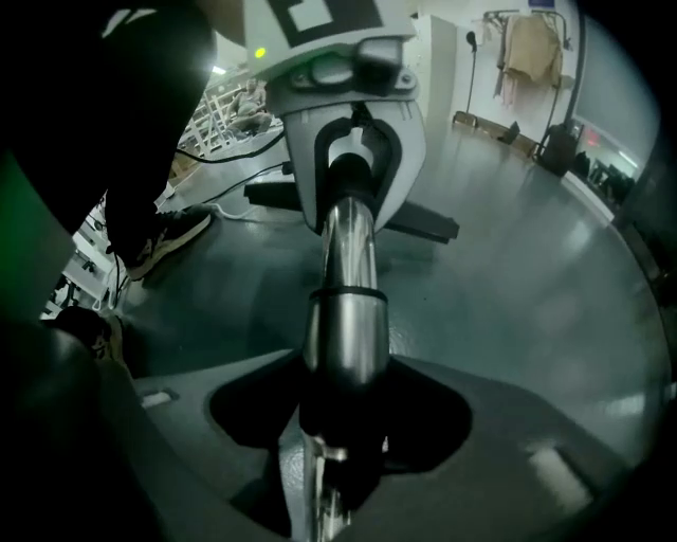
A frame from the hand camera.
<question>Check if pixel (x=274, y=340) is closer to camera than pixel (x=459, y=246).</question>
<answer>Yes.</answer>
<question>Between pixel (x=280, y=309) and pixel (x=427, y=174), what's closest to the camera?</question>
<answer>pixel (x=280, y=309)</answer>
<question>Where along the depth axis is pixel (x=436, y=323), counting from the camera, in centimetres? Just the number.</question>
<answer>16.0</answer>
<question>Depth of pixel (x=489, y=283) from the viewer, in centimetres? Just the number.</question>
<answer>17.5</answer>
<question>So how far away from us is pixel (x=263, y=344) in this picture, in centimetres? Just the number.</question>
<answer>16.9</answer>
